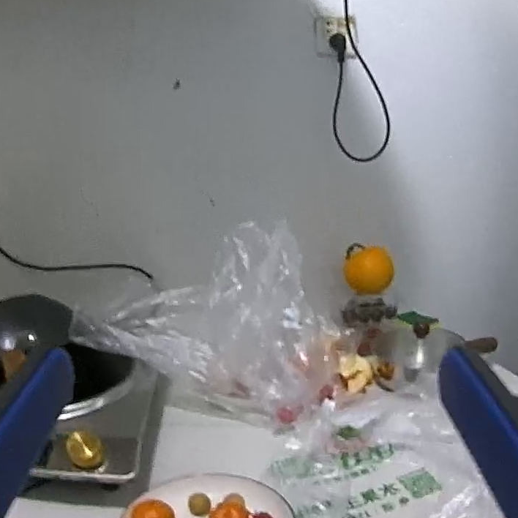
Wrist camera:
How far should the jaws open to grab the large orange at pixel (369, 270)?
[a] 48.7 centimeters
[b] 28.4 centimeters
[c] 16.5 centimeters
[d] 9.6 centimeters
d
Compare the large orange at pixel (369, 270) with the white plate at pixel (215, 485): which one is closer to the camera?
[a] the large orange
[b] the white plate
b
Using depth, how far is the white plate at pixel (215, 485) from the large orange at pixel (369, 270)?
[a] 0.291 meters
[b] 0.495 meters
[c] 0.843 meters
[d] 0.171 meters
b
